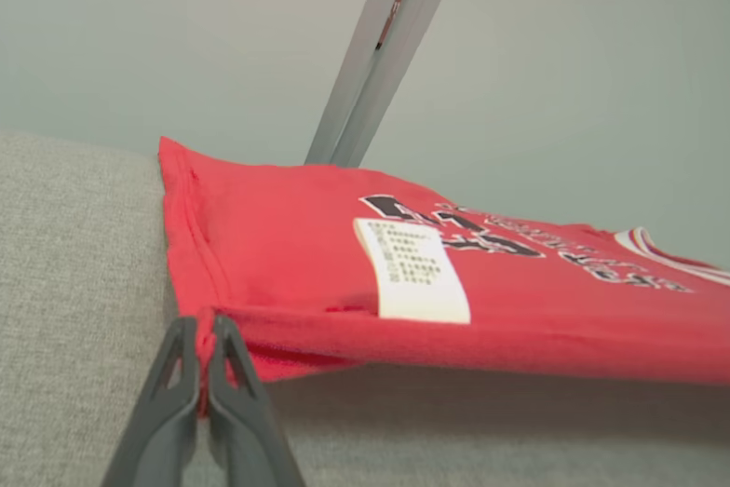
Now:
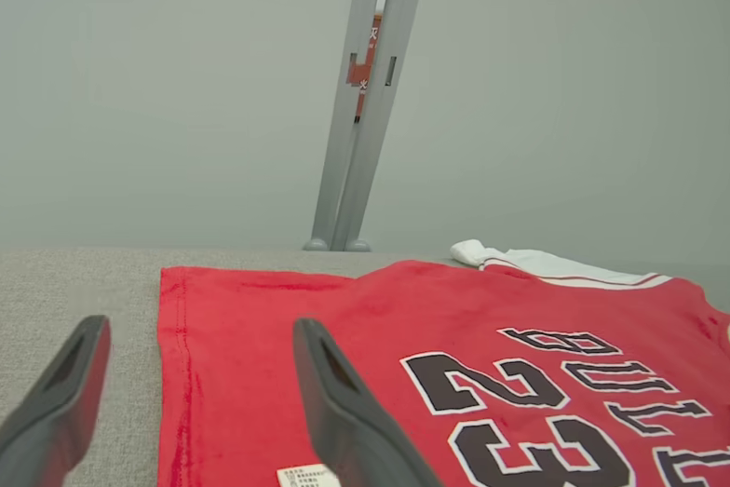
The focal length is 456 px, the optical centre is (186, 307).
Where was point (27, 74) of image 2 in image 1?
out of view
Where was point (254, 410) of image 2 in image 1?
hidden
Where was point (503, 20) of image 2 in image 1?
out of view
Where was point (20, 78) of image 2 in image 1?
out of view
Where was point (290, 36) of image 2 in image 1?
out of view
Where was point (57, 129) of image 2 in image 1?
out of view
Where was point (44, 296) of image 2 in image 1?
out of view
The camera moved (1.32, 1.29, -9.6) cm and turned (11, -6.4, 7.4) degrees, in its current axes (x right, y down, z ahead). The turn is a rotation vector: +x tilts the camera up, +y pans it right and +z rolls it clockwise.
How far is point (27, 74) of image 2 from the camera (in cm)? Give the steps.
Same point in image 1: out of view, so can't triangulate
Depth ≈ 59.6 cm
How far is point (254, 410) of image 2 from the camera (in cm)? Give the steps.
Same point in image 1: hidden, so can't triangulate
Depth ≈ 23.6 cm
